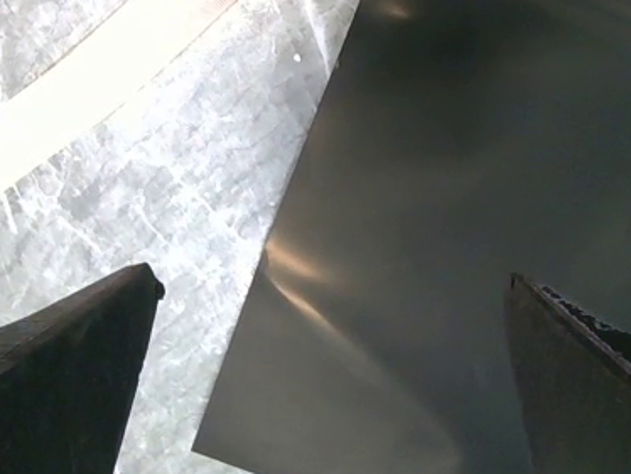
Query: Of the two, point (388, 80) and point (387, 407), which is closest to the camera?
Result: Point (388, 80)
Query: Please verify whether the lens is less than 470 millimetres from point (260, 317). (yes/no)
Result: Yes
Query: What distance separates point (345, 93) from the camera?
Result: 246 millimetres
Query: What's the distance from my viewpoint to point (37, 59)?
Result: 248 millimetres
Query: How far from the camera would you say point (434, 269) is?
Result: 270 millimetres
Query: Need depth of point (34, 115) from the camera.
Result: 256 millimetres
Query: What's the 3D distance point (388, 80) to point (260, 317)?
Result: 112 millimetres
